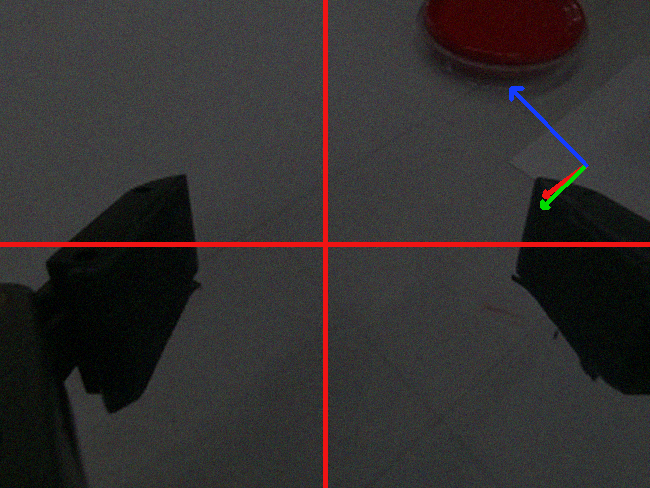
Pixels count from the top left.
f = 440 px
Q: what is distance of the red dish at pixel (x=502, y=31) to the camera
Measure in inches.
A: 8.2
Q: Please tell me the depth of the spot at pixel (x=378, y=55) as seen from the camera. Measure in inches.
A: 8.8
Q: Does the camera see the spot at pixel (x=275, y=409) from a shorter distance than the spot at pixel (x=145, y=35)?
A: Yes.
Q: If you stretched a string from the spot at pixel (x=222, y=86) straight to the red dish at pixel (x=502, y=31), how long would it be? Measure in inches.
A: 5.4
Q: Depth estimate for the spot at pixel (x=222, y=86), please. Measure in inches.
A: 8.5
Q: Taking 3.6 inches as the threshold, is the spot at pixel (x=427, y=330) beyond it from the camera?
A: Yes.
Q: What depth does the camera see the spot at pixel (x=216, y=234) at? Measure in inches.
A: 6.6
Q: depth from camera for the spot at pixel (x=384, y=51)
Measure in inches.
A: 8.8
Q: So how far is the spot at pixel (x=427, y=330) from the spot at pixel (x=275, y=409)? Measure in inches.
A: 2.1
